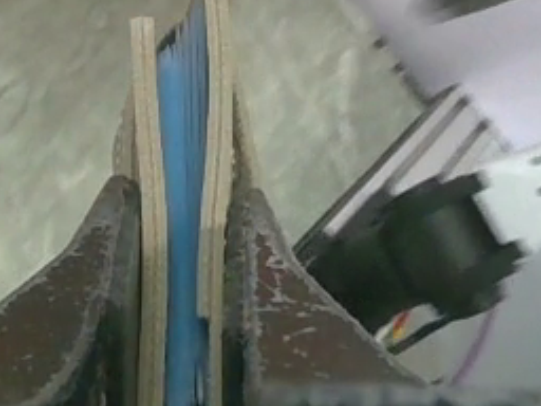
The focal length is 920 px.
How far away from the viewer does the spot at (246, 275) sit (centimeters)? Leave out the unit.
10.2
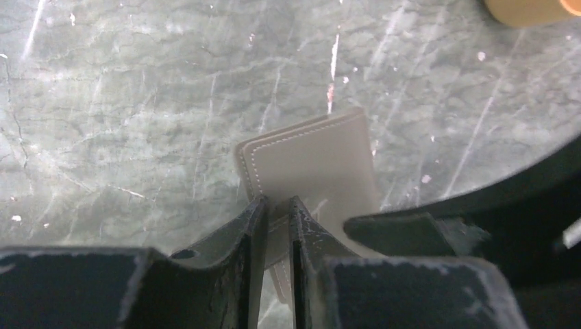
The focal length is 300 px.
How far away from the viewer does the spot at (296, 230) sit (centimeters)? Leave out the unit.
9.8
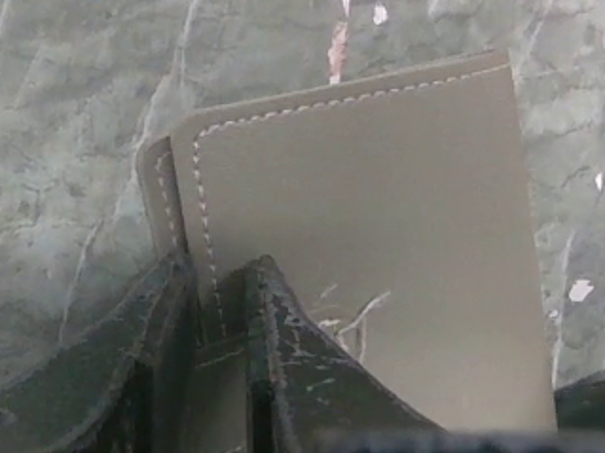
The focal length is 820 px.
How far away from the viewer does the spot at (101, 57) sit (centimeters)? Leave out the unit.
14.1
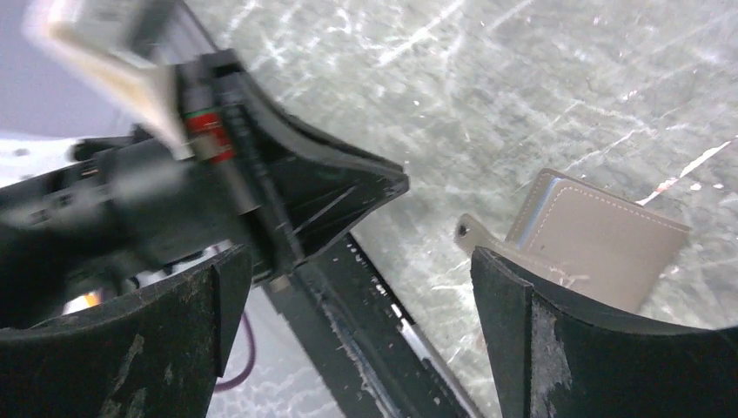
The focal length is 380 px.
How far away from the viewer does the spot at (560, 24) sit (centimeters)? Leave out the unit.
22.4
